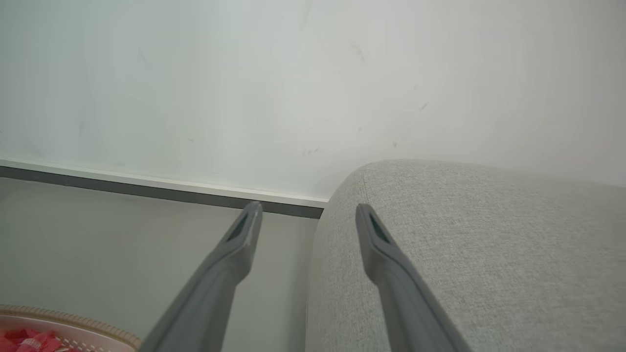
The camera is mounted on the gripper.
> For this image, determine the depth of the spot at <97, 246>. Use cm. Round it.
53 centimeters.
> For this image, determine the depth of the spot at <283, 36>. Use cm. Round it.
44 centimeters.
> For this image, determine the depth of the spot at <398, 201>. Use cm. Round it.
24 centimeters.
